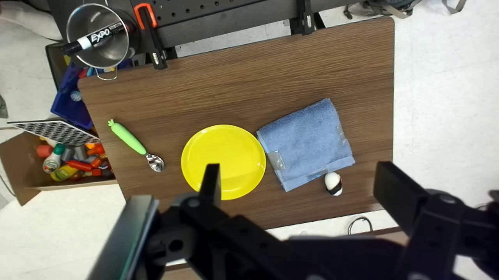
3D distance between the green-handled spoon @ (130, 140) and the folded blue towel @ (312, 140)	0.380m.
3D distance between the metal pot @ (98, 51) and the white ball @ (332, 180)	0.551m.
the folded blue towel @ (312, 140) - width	0.169m.
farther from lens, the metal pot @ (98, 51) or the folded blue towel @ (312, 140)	The folded blue towel.
